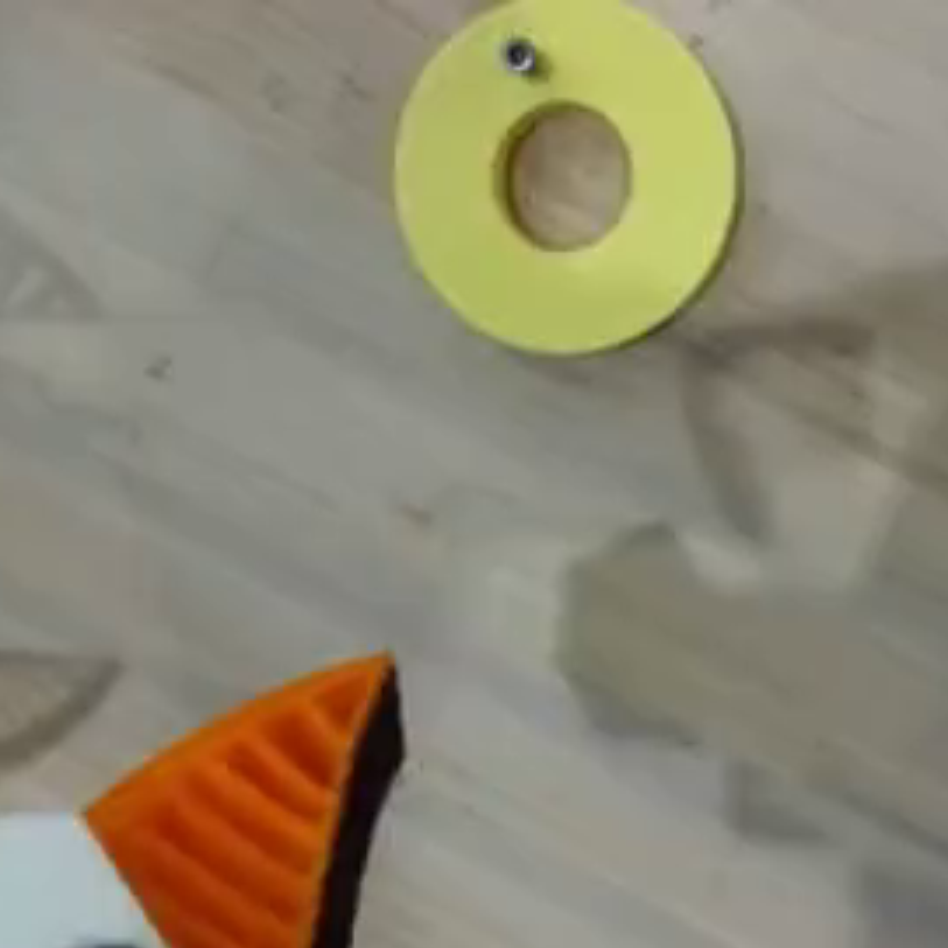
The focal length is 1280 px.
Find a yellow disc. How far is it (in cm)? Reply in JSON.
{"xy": [550, 299], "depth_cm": 33.8}
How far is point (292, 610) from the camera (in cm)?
38.2
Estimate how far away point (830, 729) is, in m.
0.371
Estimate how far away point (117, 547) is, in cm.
38.4
